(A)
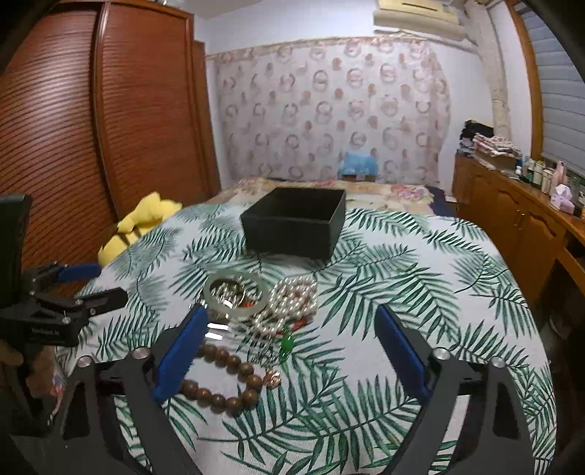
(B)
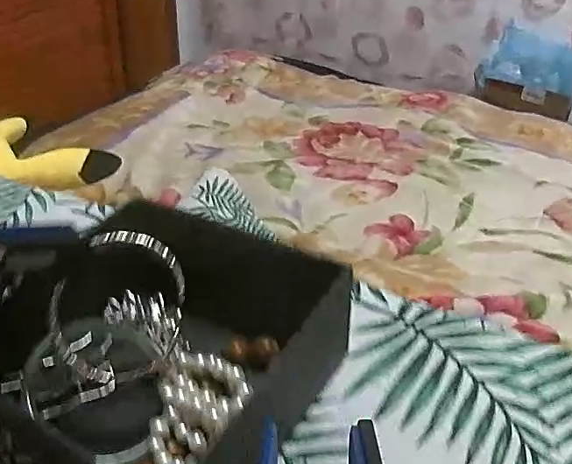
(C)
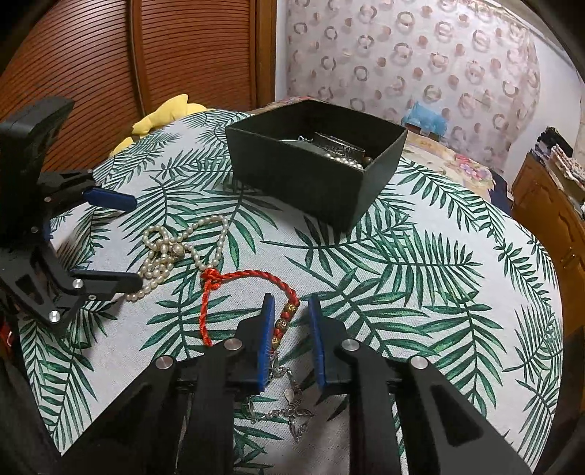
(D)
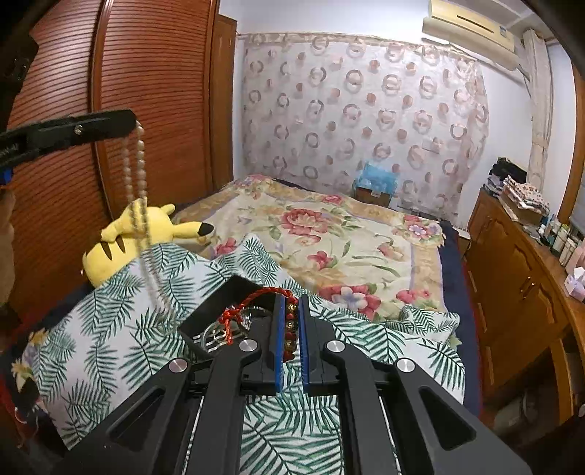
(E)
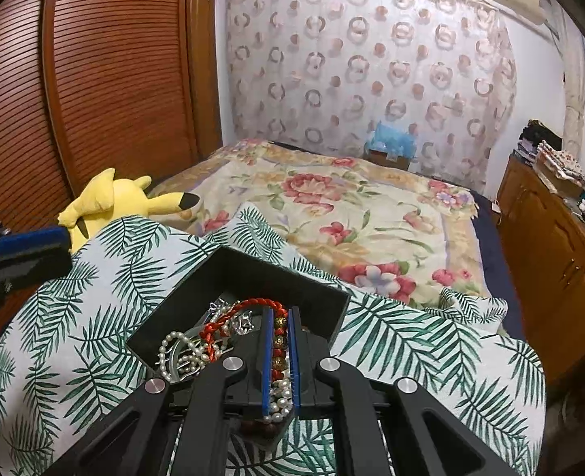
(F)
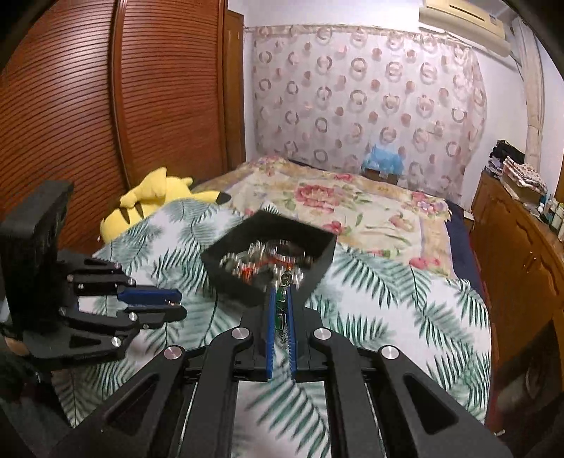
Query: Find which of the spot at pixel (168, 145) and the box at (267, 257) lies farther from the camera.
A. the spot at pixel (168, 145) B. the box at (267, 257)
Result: A
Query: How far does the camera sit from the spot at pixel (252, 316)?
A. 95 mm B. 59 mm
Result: A
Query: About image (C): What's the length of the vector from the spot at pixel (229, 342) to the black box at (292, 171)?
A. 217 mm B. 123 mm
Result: B
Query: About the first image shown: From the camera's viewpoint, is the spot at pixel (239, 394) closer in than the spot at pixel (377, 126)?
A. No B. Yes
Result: B
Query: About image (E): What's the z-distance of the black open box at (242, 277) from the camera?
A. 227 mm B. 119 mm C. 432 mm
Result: A
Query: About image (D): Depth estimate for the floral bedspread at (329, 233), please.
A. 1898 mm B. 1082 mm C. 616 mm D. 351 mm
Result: B
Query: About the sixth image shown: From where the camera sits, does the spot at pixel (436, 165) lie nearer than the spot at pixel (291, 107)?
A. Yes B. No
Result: A
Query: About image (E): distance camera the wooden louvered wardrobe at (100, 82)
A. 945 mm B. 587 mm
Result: B
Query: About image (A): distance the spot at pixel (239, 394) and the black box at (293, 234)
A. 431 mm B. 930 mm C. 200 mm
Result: C
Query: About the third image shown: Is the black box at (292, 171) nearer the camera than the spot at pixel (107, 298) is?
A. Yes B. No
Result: B
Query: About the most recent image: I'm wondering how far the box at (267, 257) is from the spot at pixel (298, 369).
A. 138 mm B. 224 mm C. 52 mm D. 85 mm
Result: B
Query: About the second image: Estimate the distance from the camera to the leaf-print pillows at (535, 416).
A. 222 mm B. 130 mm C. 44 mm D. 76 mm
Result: A
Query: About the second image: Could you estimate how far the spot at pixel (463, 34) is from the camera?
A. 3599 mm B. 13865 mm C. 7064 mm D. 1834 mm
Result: D
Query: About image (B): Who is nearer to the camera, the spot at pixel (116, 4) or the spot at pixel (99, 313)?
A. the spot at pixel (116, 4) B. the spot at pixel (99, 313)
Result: B
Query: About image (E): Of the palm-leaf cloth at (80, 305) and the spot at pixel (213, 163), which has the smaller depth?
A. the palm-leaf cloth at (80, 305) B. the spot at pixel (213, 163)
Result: A
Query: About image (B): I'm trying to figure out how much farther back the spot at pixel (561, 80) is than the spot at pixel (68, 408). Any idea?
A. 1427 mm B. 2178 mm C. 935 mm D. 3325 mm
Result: A
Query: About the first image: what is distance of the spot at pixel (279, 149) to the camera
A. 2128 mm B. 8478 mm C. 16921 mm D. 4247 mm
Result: A
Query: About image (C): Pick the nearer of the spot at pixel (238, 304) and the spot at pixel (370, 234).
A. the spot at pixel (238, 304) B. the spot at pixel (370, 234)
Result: A
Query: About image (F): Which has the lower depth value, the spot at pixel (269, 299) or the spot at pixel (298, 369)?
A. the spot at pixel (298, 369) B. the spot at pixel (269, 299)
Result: A
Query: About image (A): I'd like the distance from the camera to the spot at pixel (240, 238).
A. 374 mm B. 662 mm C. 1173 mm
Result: A
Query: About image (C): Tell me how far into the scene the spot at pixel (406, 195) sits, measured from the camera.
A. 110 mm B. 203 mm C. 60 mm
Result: B
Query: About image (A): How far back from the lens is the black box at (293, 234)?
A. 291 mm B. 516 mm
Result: A
